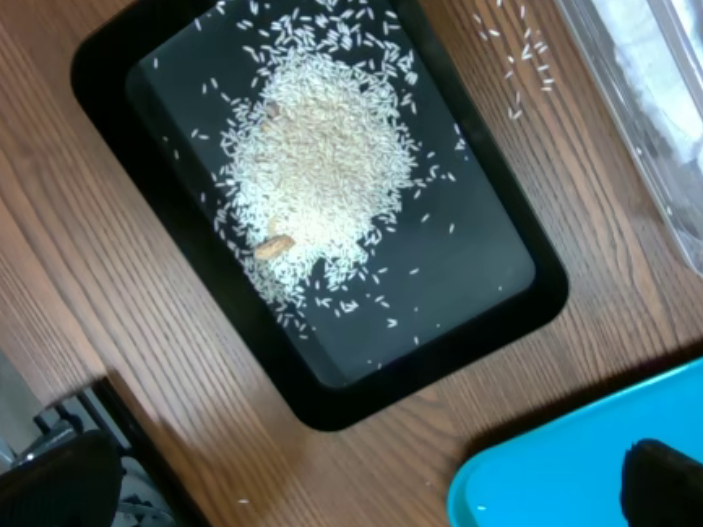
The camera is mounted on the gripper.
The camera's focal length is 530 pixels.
What depth would a depth sensor at the camera report for the spot at pixel column 622, row 188 (cm)?
About 32.0 centimeters
From the camera, how far is the spot at pixel column 500, row 59 (cm)?
About 31.1 centimeters
Estimate how far from the lens the spot at pixel column 172, row 237 is. Report lengths in cm.
About 35.4 centimeters
Need depth of the spot at pixel column 341, row 135 from the camera. Report lengths in cm.
About 32.8 centimeters
Where along the depth axis is the spot at pixel column 531, row 445, counting from the camera (cm)?
About 36.1 centimeters
How far off is the spot at pixel column 179, row 166 from whoever took this picture (cm)?
About 34.3 centimeters
Depth reading at the spot at pixel column 375, row 135 (cm)?
About 32.6 centimeters
